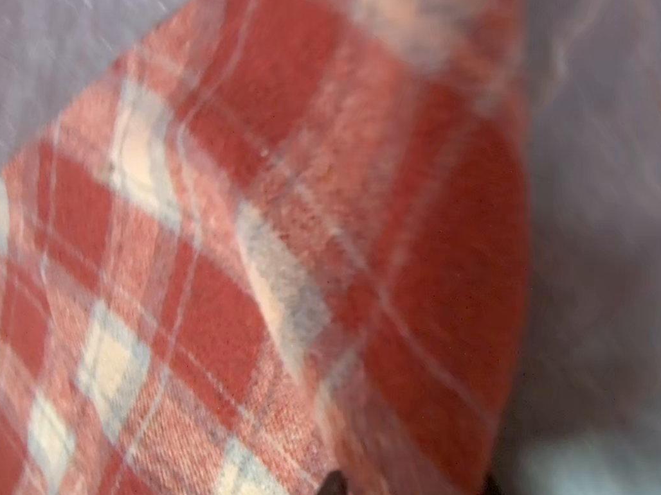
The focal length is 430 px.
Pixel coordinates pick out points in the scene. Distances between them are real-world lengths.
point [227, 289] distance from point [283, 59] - 7.1 centimetres.
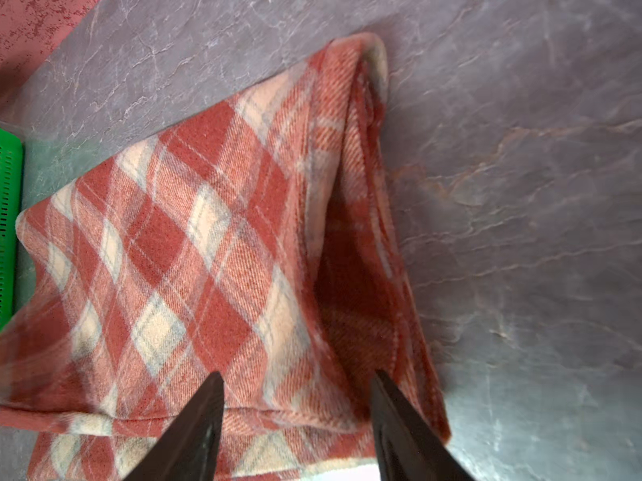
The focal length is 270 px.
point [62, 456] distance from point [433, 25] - 44.0 centimetres.
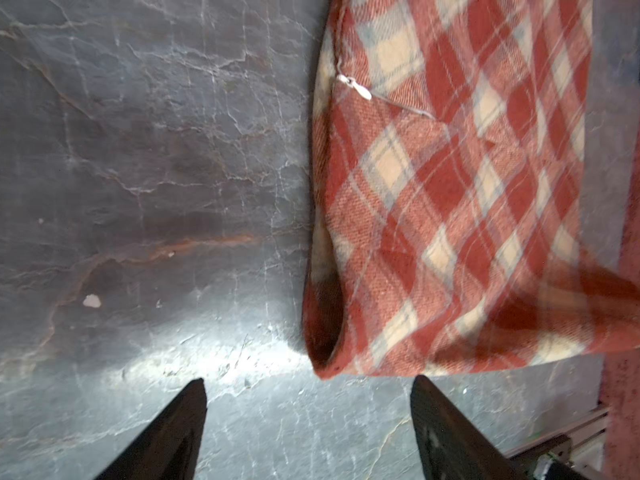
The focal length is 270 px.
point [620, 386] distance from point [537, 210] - 49.1 centimetres.
